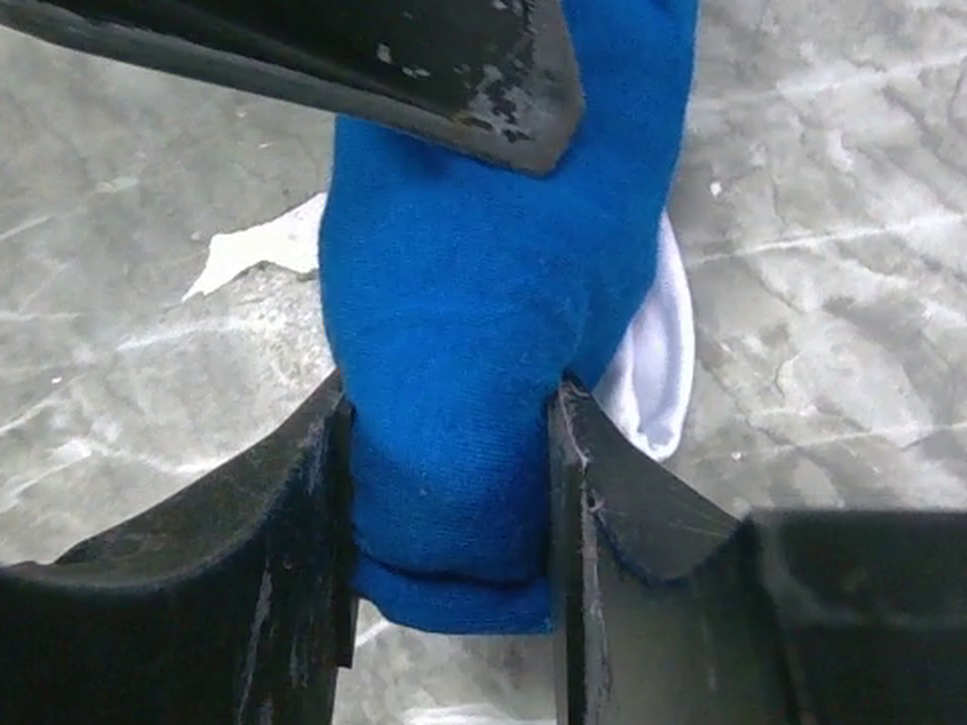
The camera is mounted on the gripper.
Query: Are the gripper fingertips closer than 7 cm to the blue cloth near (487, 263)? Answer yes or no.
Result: Yes.
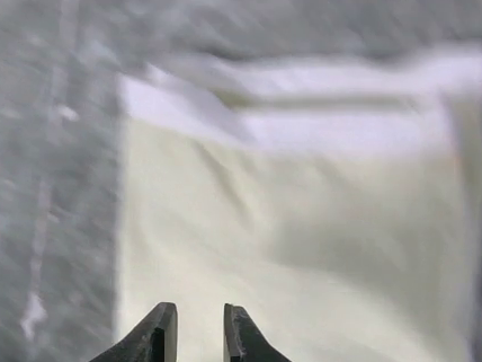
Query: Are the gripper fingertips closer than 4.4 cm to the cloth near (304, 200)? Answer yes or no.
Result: No.
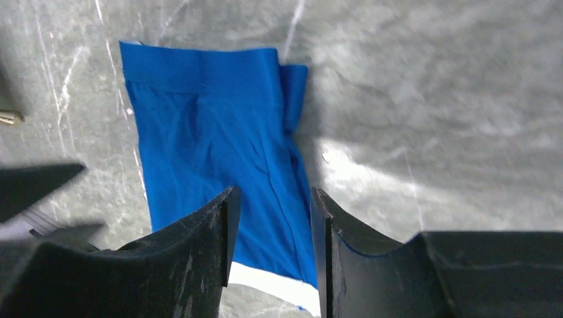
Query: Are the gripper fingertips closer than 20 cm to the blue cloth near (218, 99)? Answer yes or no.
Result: Yes.
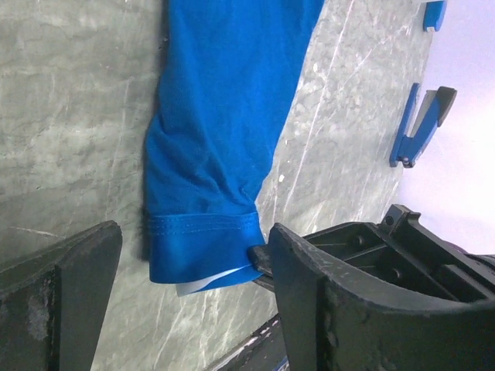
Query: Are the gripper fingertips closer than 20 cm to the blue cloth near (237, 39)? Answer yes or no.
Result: Yes.
